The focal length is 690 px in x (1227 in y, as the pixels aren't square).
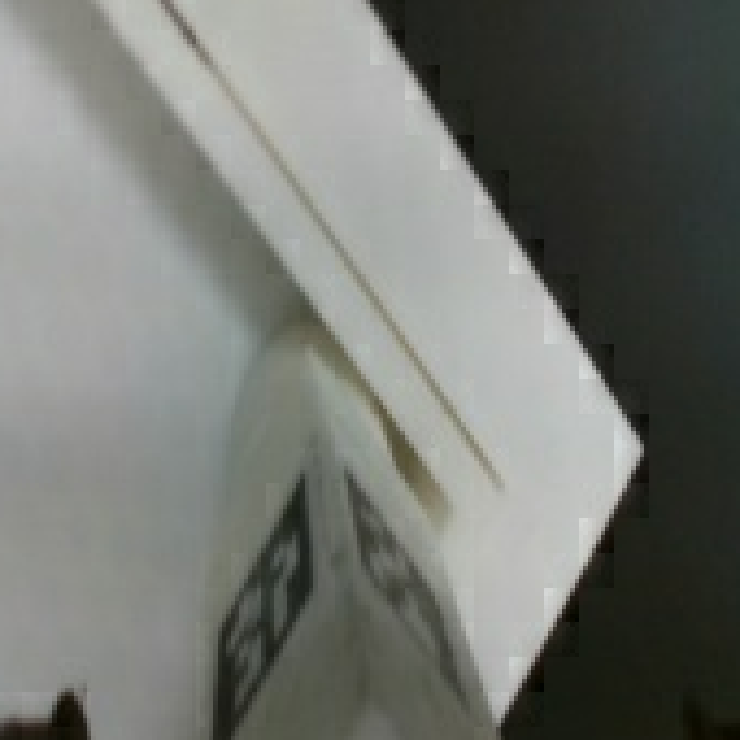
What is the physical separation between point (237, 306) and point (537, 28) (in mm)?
72

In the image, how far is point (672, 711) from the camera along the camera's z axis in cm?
18.6

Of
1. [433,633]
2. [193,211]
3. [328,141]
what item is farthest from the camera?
[193,211]

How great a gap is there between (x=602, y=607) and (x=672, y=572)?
0.018m

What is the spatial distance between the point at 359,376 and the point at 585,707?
0.091m

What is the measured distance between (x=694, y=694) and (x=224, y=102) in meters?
0.151

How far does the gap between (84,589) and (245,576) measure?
2.63 inches

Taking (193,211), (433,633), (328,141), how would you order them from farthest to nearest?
(193,211) > (328,141) > (433,633)

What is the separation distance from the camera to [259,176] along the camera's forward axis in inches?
4.64

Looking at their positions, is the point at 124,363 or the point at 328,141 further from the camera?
the point at 124,363

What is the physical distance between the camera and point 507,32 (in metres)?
0.148

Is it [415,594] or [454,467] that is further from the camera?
[454,467]

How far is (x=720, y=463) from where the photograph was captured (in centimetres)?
17.5

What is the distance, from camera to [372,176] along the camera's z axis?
121 millimetres

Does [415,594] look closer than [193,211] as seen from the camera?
Yes

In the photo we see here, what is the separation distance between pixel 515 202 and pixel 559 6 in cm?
2.4

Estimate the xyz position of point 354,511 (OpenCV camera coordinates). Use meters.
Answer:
(-0.002, 0.011, 0.096)

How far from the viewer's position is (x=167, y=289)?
14.4 centimetres

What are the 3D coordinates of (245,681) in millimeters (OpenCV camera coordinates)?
(-16, 23, 88)

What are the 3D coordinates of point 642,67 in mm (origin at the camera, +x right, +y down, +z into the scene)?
(59, -37, 154)

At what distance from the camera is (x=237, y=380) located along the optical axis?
0.149 meters

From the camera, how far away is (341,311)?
0.408ft

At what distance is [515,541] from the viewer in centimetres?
13.8
